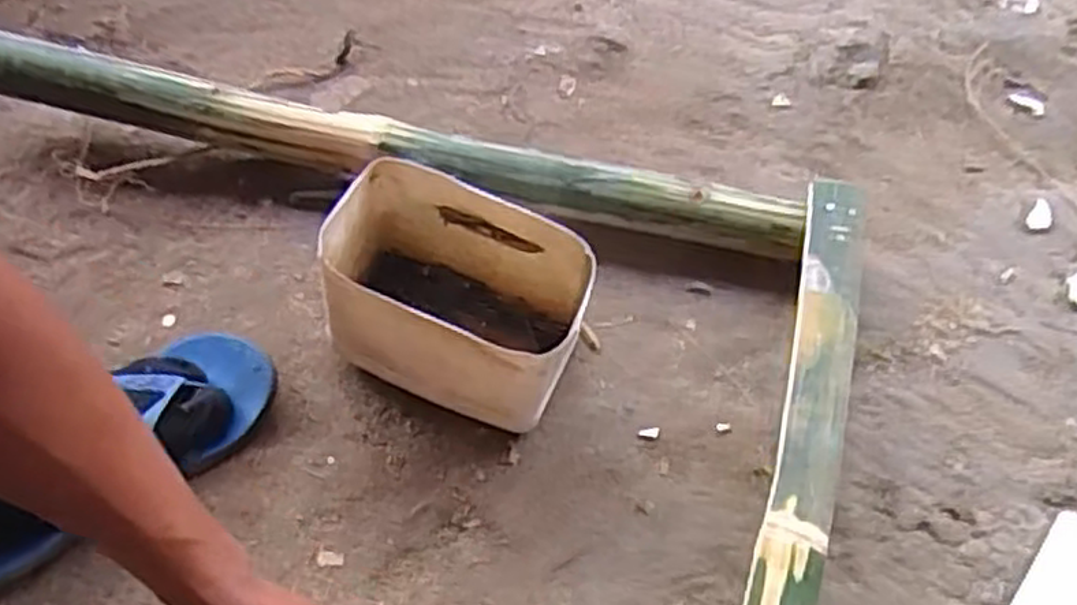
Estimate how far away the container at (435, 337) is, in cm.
67.4
